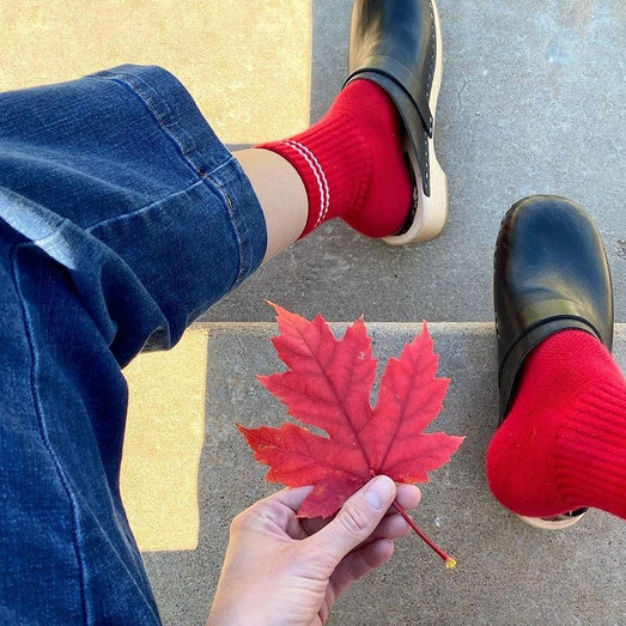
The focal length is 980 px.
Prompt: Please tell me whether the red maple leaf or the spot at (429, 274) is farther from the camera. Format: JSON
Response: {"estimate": "spot at (429, 274)"}

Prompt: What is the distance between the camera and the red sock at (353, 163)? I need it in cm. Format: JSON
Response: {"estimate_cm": 71.5}

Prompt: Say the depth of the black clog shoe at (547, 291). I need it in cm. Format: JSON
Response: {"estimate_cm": 72.1}

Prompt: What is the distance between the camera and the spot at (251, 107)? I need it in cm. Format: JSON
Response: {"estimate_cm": 82.3}

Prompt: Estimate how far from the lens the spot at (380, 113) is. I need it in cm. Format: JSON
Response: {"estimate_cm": 76.3}

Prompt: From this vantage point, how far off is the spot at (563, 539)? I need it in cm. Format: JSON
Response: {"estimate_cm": 66.7}

